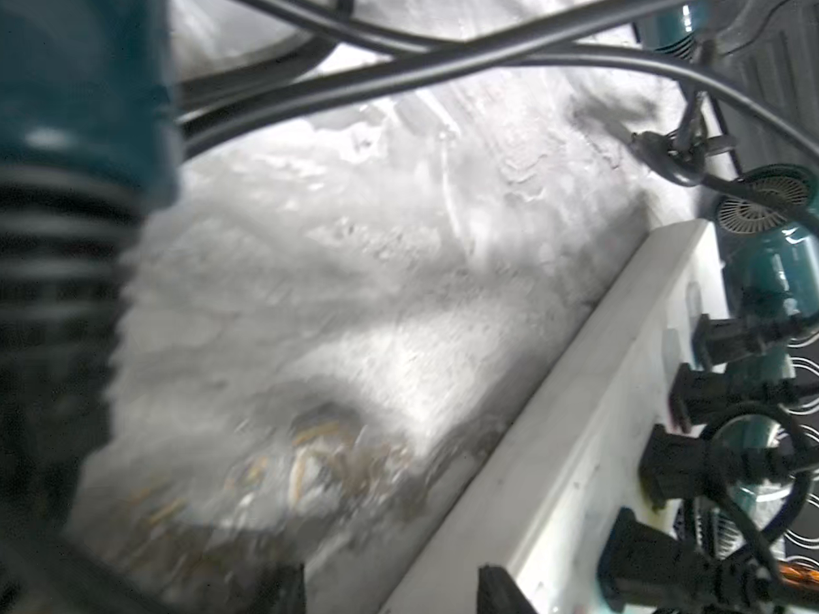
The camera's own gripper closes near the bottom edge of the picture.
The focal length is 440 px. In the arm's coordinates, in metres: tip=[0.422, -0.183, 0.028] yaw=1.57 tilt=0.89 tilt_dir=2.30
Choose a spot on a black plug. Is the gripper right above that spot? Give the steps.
Black plug: pixel (725, 338)
Where the gripper would land: (346, 569)
Gap right in the picture ~ 0.195 m
Gap up in the picture ~ 0.062 m
Picture right, in the arm's axes = (cos(yaw), sin(yaw)) = (cos(1.57), sin(1.57)) = (0.001, 1.000)
Picture up, in the arm's axes = (-sin(yaw), cos(yaw)) = (-1.000, 0.001)
Move = gap right * picture right + gap up * picture up = 0.195 * (0.001, 1.000) + 0.062 * (-1.000, 0.001) = (-0.062, 0.195) m
New position = tip + move = (0.422, -0.183) + (-0.062, 0.195) = (0.360, 0.012) m
Length of the move = sqrt((-0.062)**2 + 0.195**2) = 0.205 m
Lined up (within 0.02 m)? 0.205 >= 0.02, so no
